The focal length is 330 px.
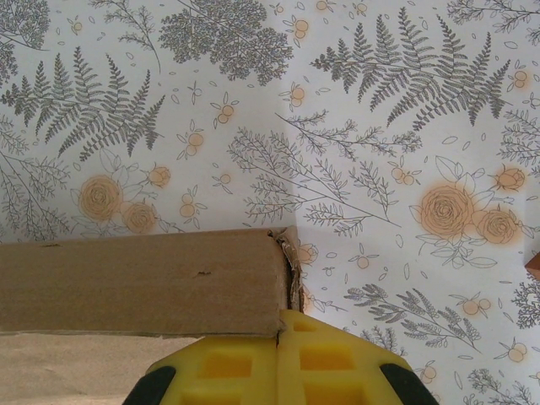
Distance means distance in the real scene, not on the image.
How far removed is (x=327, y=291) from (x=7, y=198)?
0.974ft

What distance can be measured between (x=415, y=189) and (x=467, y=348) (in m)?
0.131

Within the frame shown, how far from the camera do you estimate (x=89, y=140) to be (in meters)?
0.292

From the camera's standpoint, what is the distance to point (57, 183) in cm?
29.2

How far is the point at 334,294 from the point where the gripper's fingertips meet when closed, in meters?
0.183

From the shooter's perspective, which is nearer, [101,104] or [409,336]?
[409,336]

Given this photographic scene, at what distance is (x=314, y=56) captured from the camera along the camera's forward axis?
0.913 ft

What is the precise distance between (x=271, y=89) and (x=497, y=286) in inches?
9.49

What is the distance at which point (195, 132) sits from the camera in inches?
11.17

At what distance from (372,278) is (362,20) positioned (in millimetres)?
215

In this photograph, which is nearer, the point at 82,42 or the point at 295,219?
the point at 295,219

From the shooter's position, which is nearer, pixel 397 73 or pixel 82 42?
pixel 397 73

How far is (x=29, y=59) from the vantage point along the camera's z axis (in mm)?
301

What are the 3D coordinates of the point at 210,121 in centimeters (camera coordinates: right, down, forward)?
(-5.3, -6.9, 28.3)

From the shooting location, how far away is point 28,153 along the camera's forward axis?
0.296m

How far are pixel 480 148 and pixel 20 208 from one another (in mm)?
399

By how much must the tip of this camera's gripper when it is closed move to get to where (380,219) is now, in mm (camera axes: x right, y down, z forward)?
(86, -21, 173)

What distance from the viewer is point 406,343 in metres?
0.259

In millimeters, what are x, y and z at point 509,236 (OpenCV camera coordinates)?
(186, 27, 256)

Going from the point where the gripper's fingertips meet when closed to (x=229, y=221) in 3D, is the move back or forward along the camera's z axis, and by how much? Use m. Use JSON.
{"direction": "forward", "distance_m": 0.183}

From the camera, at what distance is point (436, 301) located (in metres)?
0.258

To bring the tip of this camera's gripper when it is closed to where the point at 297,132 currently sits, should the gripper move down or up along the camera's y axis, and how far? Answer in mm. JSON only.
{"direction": "up", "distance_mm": 94}

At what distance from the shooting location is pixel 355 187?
0.269 metres

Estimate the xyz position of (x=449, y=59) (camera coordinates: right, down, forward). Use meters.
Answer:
(0.146, -0.118, 0.268)

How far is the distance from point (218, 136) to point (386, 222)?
15.6 centimetres
